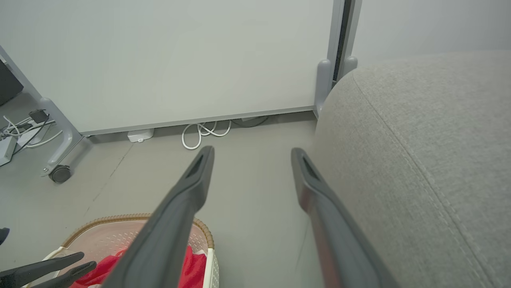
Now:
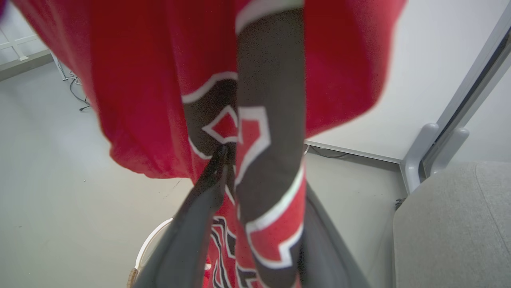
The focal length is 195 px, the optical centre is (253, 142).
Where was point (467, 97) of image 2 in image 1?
[343, 24]
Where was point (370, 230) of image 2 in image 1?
hidden
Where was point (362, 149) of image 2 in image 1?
[276, 107]
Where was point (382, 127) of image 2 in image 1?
[284, 78]
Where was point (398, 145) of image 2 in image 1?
[304, 91]
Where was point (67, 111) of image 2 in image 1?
out of view
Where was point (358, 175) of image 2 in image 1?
[281, 133]
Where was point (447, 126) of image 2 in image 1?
[338, 60]
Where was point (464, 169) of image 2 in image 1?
[344, 78]
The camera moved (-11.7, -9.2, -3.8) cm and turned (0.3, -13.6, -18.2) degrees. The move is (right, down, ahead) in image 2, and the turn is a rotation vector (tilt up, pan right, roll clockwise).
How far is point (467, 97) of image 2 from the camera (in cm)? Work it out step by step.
Match in image 1: (343, 24)
Lens distortion: too large to triangulate
Depth ≈ 48.5 cm
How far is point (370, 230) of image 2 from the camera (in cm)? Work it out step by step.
Match in image 1: hidden, so can't triangulate
Depth ≈ 57.0 cm
